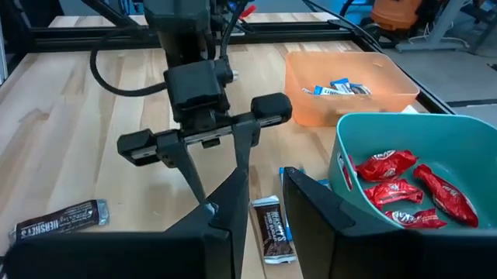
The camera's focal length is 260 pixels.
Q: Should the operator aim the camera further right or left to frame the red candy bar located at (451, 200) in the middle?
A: Right.
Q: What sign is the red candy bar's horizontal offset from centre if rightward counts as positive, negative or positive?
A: Positive.
